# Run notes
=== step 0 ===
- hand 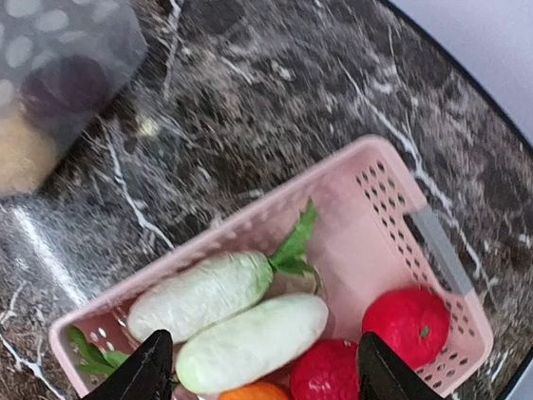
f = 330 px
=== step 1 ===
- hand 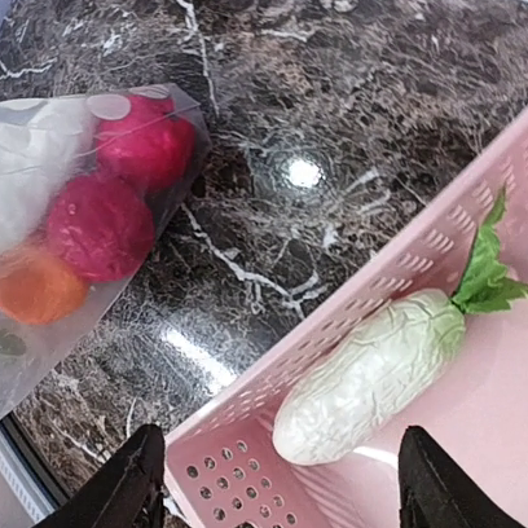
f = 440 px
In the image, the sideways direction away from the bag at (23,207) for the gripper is right.
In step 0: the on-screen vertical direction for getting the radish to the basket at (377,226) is up
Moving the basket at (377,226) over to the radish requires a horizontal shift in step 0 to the left.
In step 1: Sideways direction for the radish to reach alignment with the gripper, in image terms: left.
